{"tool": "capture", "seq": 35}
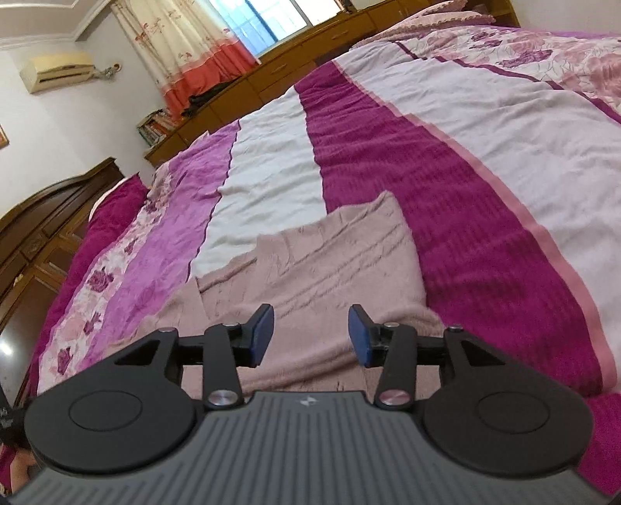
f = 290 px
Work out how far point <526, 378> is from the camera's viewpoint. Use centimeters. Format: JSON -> {"answer_cm": 5.1}
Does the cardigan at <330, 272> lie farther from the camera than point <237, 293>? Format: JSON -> {"answer": false}
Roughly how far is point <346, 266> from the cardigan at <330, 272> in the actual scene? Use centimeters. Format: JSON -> {"answer_cm": 1.7}
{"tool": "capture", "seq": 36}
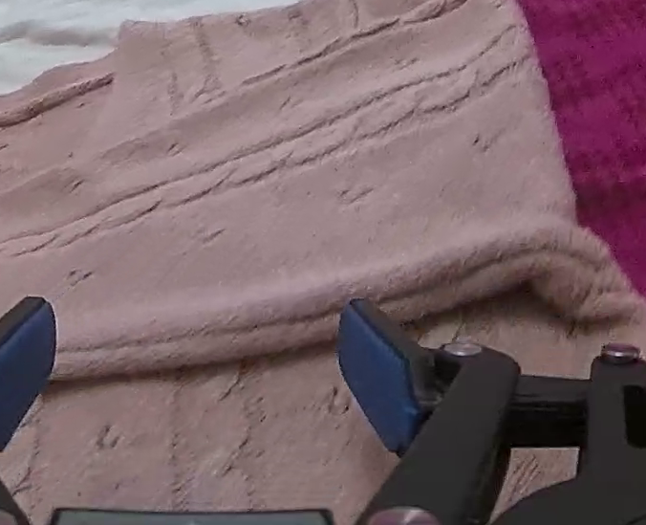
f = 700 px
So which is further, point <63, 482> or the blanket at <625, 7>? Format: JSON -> {"answer": "blanket at <625, 7>"}
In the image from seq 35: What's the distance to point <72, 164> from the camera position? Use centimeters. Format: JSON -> {"answer_cm": 151.3}
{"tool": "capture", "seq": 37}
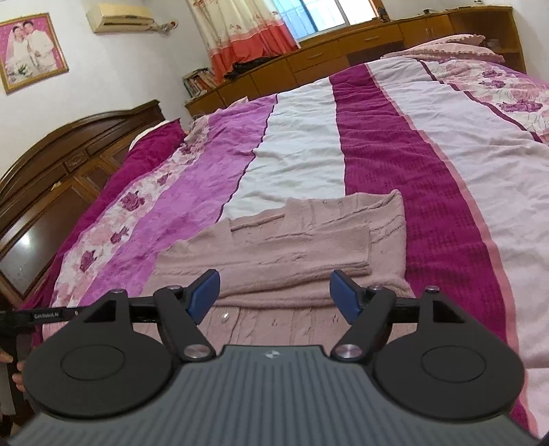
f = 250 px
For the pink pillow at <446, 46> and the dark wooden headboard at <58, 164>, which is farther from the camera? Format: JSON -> {"answer": "dark wooden headboard"}
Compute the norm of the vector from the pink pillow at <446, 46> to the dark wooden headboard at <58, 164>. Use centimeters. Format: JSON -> {"answer_cm": 209.5}
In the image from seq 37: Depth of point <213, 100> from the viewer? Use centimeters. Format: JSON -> {"answer_cm": 248.3}
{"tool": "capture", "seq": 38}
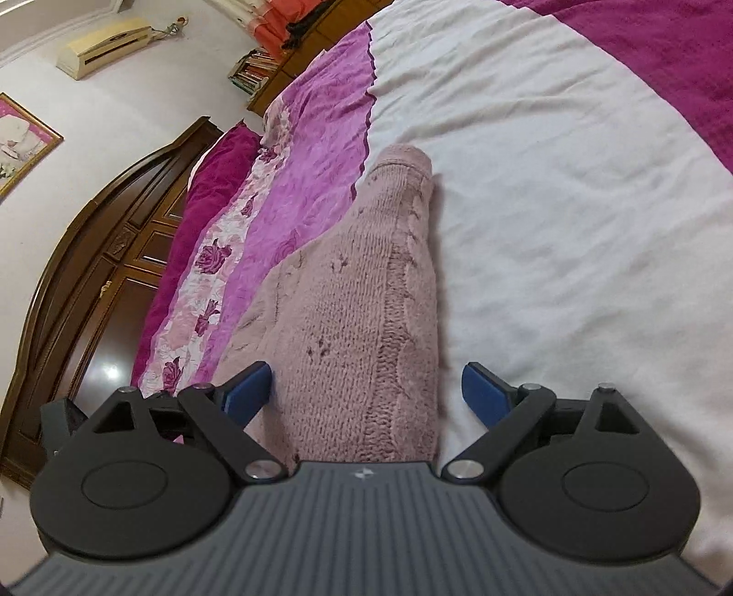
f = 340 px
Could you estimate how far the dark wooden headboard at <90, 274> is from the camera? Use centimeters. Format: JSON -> {"answer_cm": 104.1}
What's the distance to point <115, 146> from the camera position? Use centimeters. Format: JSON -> {"answer_cm": 134.3}
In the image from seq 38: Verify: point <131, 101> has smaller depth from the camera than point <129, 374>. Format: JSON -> {"answer": false}
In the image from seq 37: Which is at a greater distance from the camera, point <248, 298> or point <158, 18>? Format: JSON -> {"answer": "point <158, 18>"}
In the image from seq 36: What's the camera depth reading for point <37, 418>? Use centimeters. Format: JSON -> {"answer_cm": 21.7}
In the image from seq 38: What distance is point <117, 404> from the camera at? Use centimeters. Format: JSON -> {"answer_cm": 7.0}
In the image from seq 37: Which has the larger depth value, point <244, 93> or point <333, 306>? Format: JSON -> {"answer": "point <244, 93>"}
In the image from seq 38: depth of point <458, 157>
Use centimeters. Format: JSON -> {"answer_cm": 25.0}
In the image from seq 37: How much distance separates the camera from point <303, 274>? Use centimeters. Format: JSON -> {"answer_cm": 30.0}
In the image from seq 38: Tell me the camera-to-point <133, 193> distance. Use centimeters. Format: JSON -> {"answer_cm": 130.9}
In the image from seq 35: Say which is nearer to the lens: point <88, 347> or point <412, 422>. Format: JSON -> {"answer": "point <412, 422>"}
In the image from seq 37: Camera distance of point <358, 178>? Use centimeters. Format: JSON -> {"answer_cm": 45.0}
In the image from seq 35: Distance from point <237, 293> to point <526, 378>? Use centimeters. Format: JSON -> {"answer_cm": 35.0}
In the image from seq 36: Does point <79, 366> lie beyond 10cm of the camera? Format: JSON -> {"answer": true}
